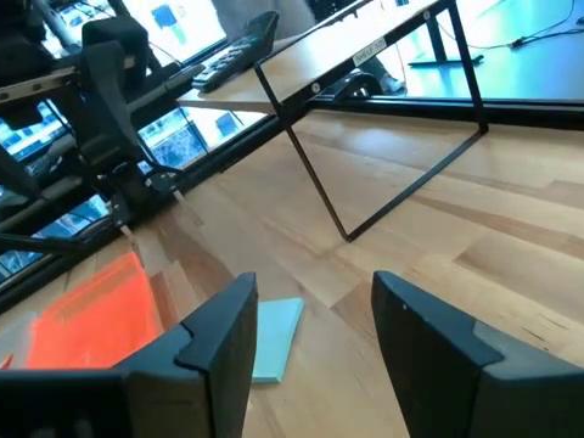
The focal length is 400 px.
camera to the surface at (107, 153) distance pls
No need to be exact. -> 64 centimetres
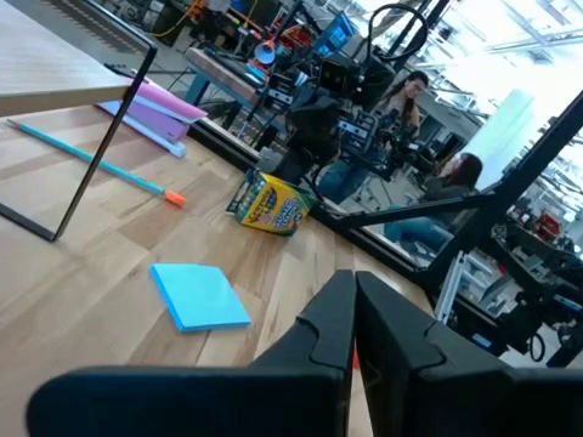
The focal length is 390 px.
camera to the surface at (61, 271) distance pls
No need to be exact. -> 31 centimetres
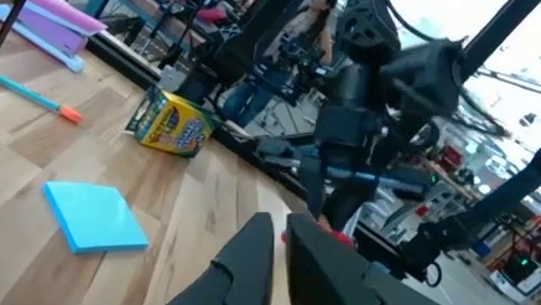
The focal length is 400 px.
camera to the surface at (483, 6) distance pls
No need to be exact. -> 404 centimetres
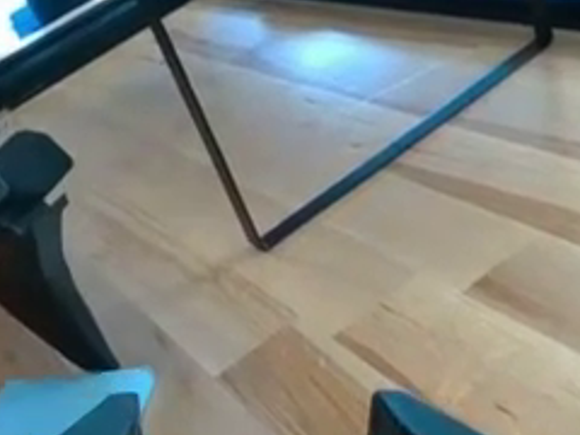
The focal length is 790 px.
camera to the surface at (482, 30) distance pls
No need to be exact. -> 50 centimetres
